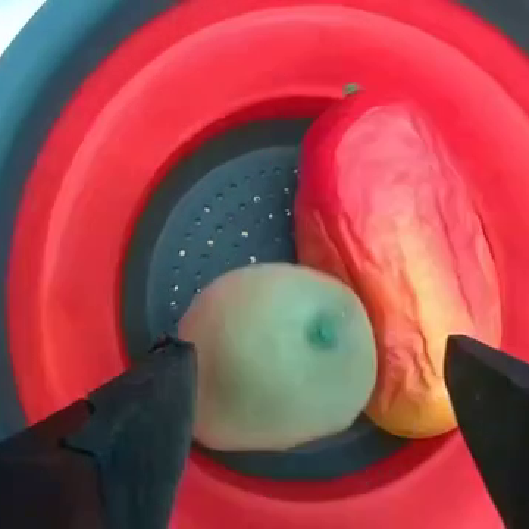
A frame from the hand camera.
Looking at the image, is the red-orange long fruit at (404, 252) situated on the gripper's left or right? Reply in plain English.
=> From what I can see, right.
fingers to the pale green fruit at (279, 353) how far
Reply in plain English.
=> I estimate 14 mm.
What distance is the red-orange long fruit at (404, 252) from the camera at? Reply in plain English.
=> About 139 mm from the camera.
